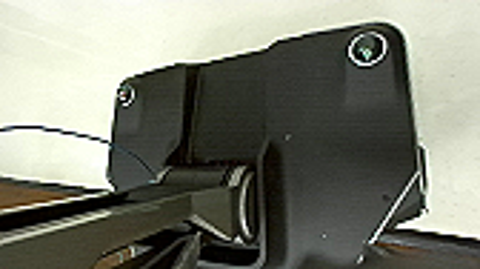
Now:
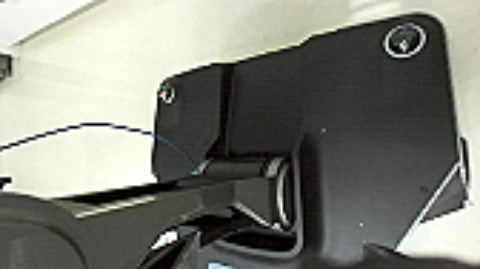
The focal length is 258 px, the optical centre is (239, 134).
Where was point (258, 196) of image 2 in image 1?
[218, 208]
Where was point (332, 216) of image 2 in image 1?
[296, 226]
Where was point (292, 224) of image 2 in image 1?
[255, 237]
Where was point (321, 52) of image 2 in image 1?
[287, 58]
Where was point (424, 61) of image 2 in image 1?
[386, 70]
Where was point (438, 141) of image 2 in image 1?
[398, 151]
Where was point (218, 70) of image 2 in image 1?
[183, 71]
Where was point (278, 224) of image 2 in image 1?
[240, 238]
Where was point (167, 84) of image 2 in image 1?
[127, 84]
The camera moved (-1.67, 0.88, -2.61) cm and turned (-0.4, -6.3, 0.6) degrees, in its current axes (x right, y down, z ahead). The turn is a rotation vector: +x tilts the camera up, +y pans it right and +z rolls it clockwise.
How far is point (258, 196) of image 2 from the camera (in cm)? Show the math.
In image 1: (218, 208)
Lens distortion: small
Corrected for the turn = (218, 208) rotated by (0.4, 6.3, -0.6) degrees = (247, 206)
Parallax in x = 247 - 258 = -11 px
Pixels from centre = 247 - 239 = 8 px
Depth = (focal length · move right - pixels from centre · move ahead) / parallax = (258 · (-1.67) - 8 · (-2.61)) / (-11) = (-430.86 - (-20.88)) / (-11) = -409.98 / (-11) = 37.3 cm
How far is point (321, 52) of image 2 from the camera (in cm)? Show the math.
In image 1: (287, 58)
Lens distortion: small
Corrected for the turn = (287, 58) rotated by (0.4, 6.3, -0.6) degrees = (316, 53)
Parallax in x = 316 - 321 = -5 px, too small to triangulate
Depth ≈ 47.9 cm
